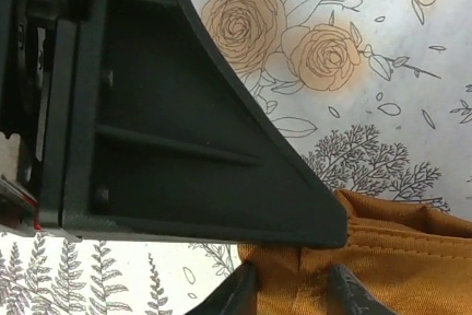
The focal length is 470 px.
- Euclidean distance, fingertips → the cloth at pixel (432, 260)?
- About 0.046 meters.
